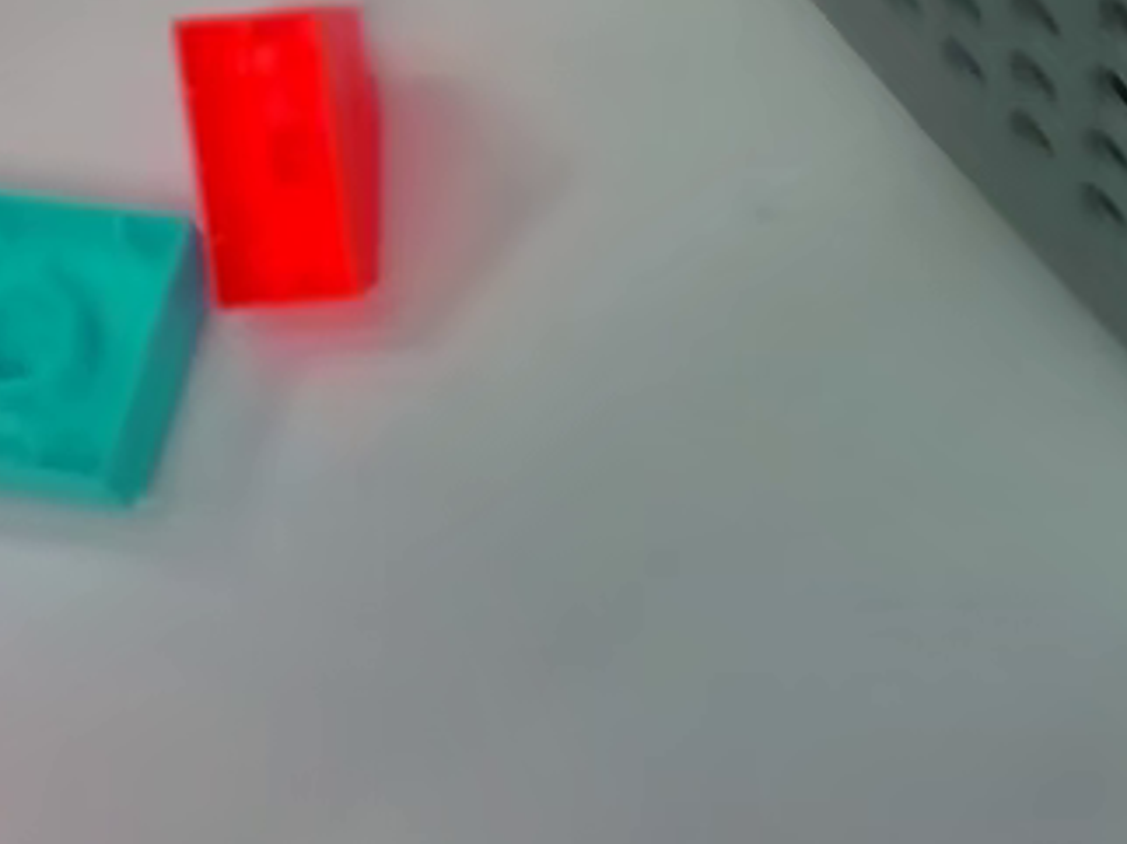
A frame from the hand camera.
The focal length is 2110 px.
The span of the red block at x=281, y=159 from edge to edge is two centimetres.
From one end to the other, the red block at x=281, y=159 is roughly three centimetres.
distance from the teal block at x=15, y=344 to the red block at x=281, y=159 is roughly three centimetres
